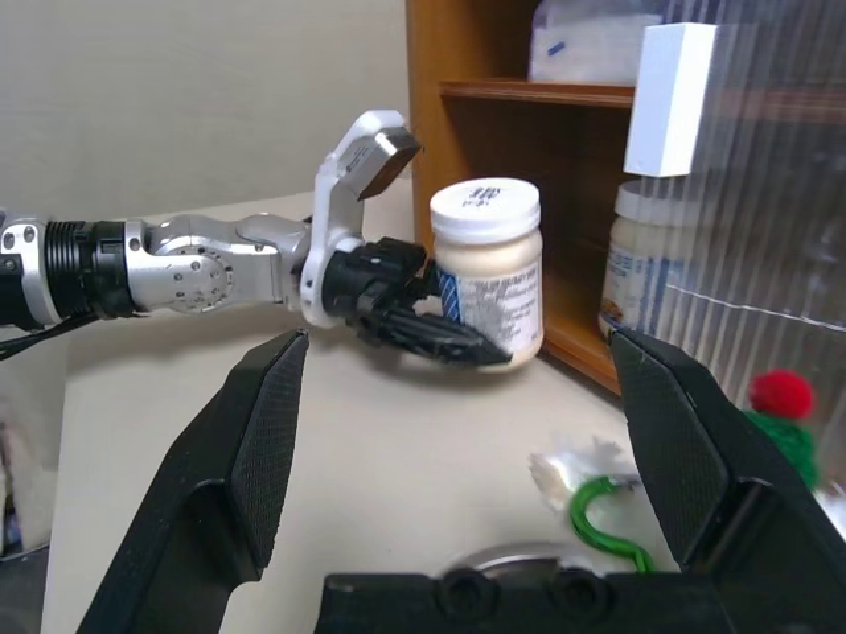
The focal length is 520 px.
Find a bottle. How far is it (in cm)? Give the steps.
Location: (485, 218)
Endpoints: (439, 277), (540, 272)
Apparent size = sqrt((540 - 439)^2 + (277 - 272)^2) = 101 px
Physical size ≈ 5.4 cm
Depth = focal length * physical size / apparent size = 520 * 5.4 / 101 = 27.8 cm
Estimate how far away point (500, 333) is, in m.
0.282
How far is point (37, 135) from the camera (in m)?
0.830
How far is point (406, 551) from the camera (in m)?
0.219
